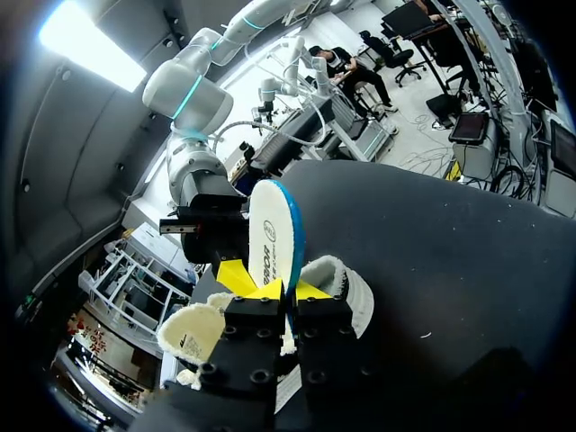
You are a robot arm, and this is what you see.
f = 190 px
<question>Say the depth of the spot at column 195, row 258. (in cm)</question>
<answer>22 cm</answer>
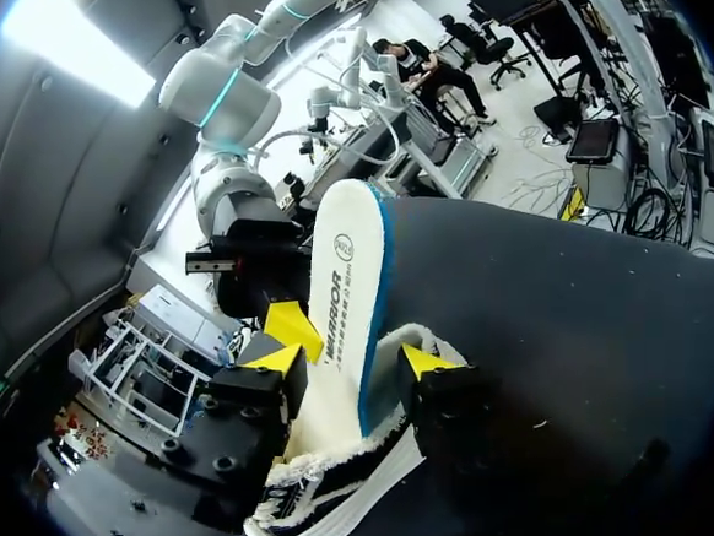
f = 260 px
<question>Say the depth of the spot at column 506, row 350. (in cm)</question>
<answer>15 cm</answer>
